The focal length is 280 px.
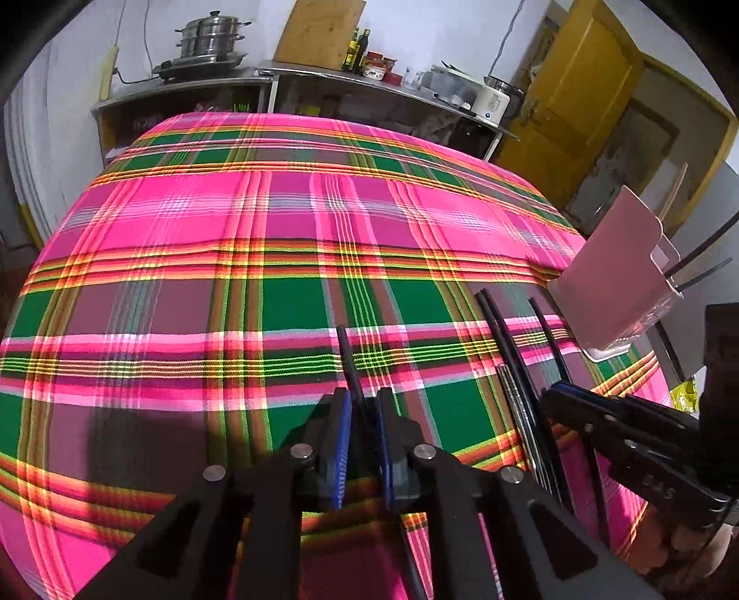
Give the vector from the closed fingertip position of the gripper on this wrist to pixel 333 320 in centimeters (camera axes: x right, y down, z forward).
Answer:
(-1.7, -3.6, 2.3)

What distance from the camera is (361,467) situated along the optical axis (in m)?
0.113

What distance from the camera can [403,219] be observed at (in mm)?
230

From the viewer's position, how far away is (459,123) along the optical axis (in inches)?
48.21

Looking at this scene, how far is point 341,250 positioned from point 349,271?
18 millimetres

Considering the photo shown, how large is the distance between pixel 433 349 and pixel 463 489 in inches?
4.10

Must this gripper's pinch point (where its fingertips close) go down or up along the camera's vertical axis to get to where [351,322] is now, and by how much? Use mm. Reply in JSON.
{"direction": "up", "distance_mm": 35}

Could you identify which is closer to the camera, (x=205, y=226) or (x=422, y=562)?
(x=422, y=562)

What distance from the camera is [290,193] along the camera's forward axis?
21.2cm

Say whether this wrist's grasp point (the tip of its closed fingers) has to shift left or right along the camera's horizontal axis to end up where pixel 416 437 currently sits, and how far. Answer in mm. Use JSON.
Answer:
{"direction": "right", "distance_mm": 17}

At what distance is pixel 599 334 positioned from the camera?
19.6 centimetres

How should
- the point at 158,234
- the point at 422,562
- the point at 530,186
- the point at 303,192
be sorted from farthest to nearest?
the point at 530,186 → the point at 303,192 → the point at 158,234 → the point at 422,562

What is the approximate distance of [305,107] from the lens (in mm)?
1036

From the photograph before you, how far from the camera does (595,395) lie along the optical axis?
0.432 ft

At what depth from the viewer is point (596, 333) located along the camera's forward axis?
0.200 m

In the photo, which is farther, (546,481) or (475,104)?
(475,104)

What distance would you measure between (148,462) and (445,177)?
15.77 inches

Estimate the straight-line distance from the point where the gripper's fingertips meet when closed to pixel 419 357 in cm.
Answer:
4.2

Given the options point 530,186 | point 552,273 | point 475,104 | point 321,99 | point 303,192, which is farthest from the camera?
point 321,99

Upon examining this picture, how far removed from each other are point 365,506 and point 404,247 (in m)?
0.174

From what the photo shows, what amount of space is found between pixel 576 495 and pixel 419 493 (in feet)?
0.512

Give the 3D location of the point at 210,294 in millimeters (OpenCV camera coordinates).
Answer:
(-86, -16, 139)

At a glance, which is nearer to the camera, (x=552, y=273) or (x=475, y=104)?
(x=552, y=273)

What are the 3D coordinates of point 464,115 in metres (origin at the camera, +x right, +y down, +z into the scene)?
(0.413, -0.875, 0.908)

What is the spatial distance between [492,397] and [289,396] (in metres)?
0.115

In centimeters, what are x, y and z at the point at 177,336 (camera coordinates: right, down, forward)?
(-9.5, 0.7, 11.9)

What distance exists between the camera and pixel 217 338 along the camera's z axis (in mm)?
126
